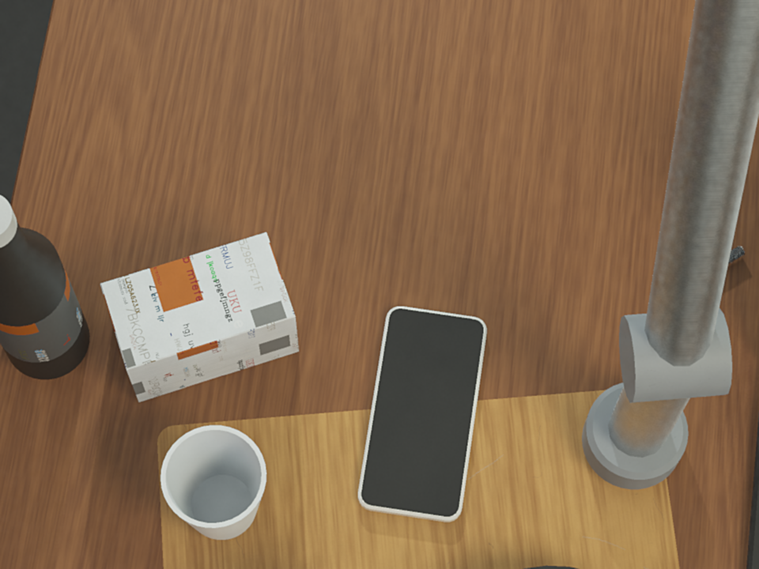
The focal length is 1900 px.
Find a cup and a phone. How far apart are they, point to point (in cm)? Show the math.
Cup: pixel (214, 480), depth ~ 130.4 cm
Phone: pixel (422, 414), depth ~ 131.7 cm
Offset across the image ~ 15.0 cm
Depth offset = 131.7 - 130.4 = 1.3 cm
Straight-line distance = sqrt(offset across the image**2 + depth offset**2) = sqrt(15.0**2 + 1.3**2) = 15.1 cm
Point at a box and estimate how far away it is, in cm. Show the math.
Position in the image: (202, 317)
Edges: (118, 343), (285, 290)
Span in pixels = sqrt((285 - 118)**2 + (343 - 290)**2) = 175 px
Physical span ~ 11.6 cm
Distance from the camera = focal length * physical span / span in pixels = 1900 * 11.6 / 175 = 125.9 cm
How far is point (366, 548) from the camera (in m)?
1.292
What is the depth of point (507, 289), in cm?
135.8
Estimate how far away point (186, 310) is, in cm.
127.0
